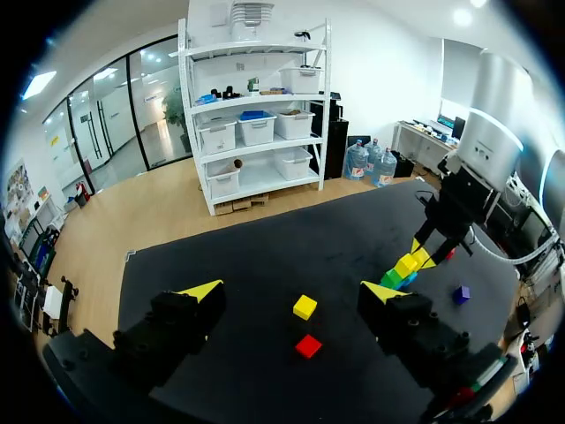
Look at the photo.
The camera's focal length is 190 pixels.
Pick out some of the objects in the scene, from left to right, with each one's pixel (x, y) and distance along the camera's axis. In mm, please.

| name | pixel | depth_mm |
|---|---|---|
| white plastic bin | [217, 135] | 1239 |
| white plastic bin | [222, 176] | 1449 |
| white metal shelf | [241, 149] | 1380 |
| white metal shelf | [242, 101] | 1189 |
| white metal shelf | [254, 179] | 1766 |
| white plastic bin | [257, 131] | 1348 |
| white plastic bin | [293, 163] | 1686 |
| white plastic bin | [296, 79] | 1154 |
| white plastic bin | [298, 125] | 1466 |
| yellow cube | [305, 306] | 288 |
| red cube | [308, 346] | 233 |
| large water bottle | [356, 160] | 1994 |
| large water bottle | [375, 151] | 1928 |
| large water bottle | [384, 170] | 1860 |
| green cube | [391, 280] | 290 |
| yellow cube | [407, 264] | 276 |
| yellow cube | [421, 256] | 283 |

